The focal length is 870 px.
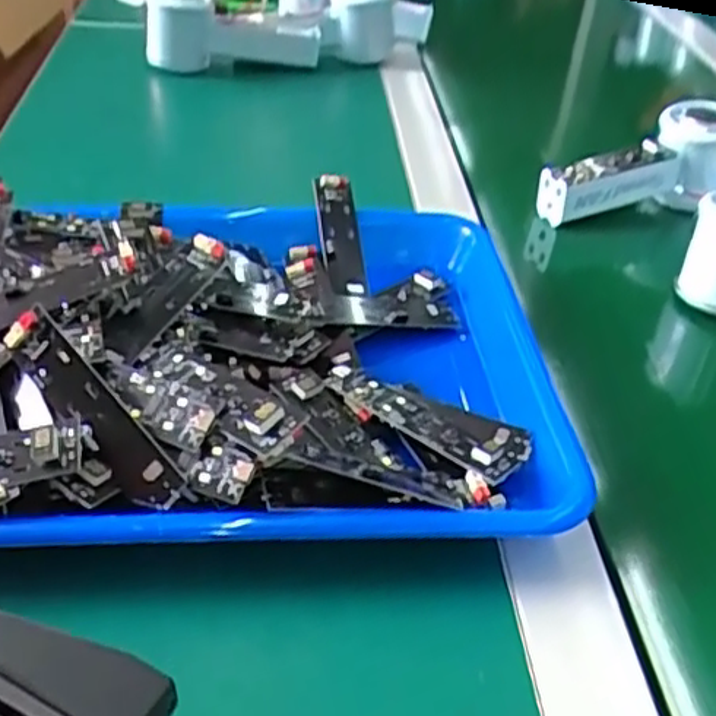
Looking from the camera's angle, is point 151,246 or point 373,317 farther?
point 373,317

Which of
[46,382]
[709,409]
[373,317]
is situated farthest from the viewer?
[709,409]

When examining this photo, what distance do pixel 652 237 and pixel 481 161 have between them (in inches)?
45.90

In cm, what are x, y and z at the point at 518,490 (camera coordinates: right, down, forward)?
(7.0, 5.8, 37.8)

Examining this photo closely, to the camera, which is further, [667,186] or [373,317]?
[667,186]

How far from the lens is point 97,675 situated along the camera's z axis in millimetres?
204

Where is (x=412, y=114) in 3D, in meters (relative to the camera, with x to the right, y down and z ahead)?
(0.059, -0.262, 0.945)

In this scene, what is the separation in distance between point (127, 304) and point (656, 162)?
391mm

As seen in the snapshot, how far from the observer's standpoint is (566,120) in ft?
4.564

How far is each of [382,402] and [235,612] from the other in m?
0.118

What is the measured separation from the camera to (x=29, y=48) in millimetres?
833

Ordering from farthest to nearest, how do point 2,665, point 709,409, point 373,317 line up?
point 709,409, point 373,317, point 2,665

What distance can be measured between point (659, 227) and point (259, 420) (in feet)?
1.433

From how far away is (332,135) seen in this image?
0.876m

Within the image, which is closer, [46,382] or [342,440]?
[46,382]

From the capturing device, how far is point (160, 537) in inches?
12.15

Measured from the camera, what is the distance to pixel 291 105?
0.807 metres

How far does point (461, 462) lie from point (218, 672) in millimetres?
131

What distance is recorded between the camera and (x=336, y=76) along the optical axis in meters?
0.782

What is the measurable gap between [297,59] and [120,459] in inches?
23.16

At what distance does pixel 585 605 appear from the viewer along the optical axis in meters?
0.358

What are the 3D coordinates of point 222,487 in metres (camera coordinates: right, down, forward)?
(-0.049, 0.047, 0.312)

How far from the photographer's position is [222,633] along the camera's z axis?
0.296 metres
